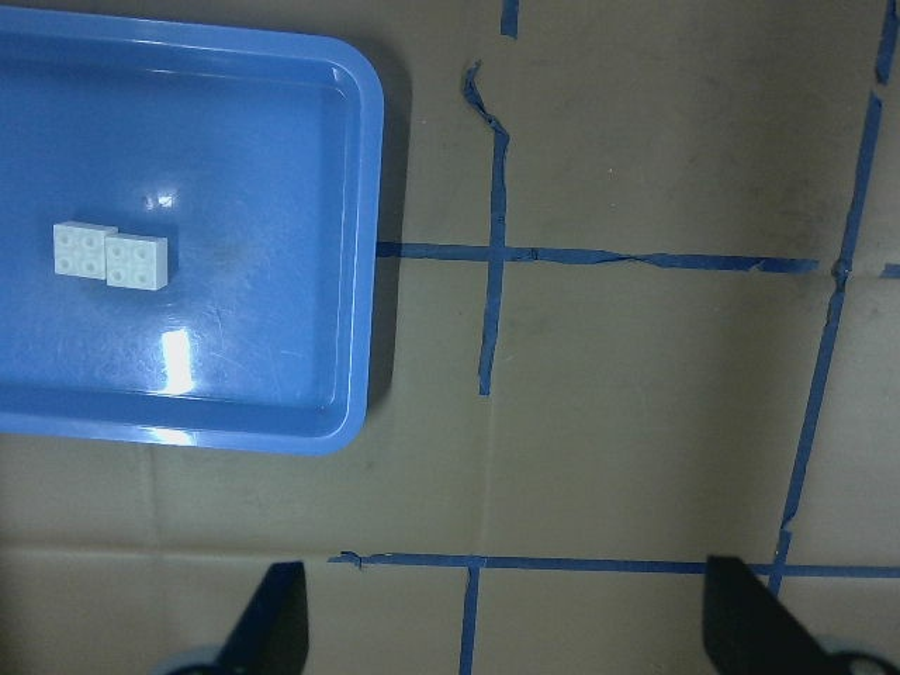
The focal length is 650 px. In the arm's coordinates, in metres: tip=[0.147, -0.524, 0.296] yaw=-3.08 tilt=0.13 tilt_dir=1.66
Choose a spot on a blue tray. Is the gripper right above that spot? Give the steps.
Blue tray: pixel (227, 141)
Going straight down, the gripper lands at: (469, 327)
Gap right in the image ≈ -0.152 m
Gap up in the image ≈ 0.127 m
Image right, in the arm's axes = (cos(yaw), sin(yaw)) = (cos(-3.08), sin(-3.08)) = (-0.998, -0.062)
Image up, in the arm's axes = (-sin(yaw), cos(yaw)) = (0.062, -0.998)
Move = gap right · image right + gap up · image up = -0.152 · (-0.998, -0.062) + 0.127 · (0.062, -0.998) = (0.160, -0.117) m
New position = tip + move = (0.147, -0.524) + (0.160, -0.117) = (0.307, -0.641) m
Length of the move = √(0.160² + (-0.117)²) = 0.198 m
Lined up (within 0.02 m)? 0.198 ≥ 0.02, so no
